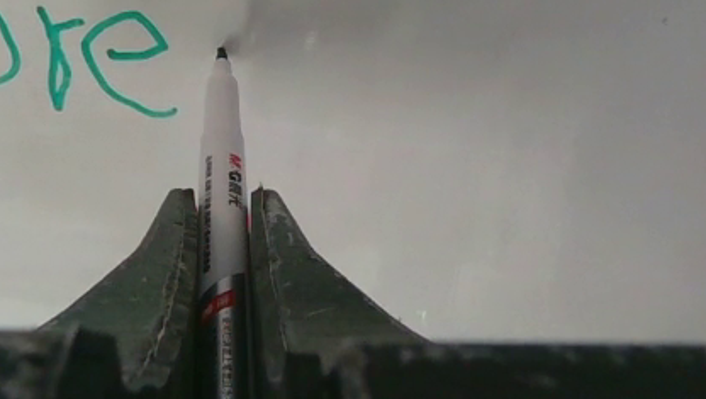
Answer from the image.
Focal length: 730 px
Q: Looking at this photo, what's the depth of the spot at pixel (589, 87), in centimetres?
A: 19.8 cm.
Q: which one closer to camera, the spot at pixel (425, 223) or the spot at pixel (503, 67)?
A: The spot at pixel (503, 67).
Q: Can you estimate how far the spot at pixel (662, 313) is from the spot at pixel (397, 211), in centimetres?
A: 10.0 cm.
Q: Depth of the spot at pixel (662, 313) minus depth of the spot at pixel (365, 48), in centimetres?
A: 7.9 cm.
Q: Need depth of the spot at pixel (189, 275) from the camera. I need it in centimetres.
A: 9.6 cm.
